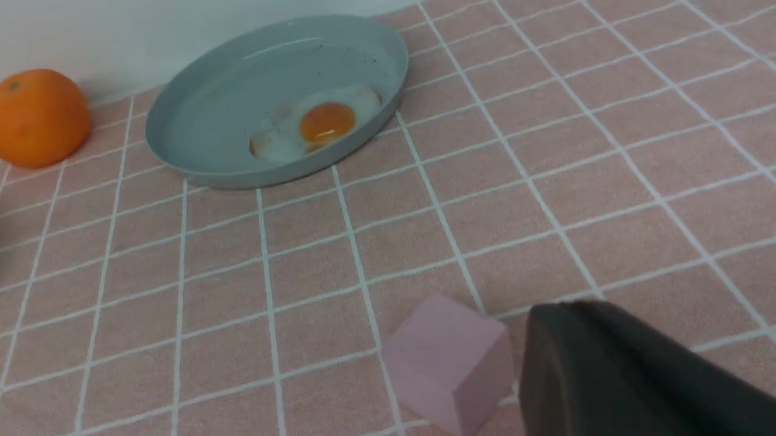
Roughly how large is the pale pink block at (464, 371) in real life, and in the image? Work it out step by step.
Real span ≈ 5.0 cm
Edges: (395, 331), (505, 395)
Span in the image = √((505 − 395)² + (395 − 331)²) = 127 px
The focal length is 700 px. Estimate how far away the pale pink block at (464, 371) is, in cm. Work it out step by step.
Depth = focal length × real span ÷ span in the image = 700 × 5.0 ÷ 127 = 27.6 cm
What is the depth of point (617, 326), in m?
0.098
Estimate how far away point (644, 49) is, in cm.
42.0
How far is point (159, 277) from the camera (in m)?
0.392
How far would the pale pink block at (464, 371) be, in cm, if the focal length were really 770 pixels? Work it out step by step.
Depth = focal length × real span ÷ span in the image = 770 × 5.0 ÷ 127 = 30.3 cm
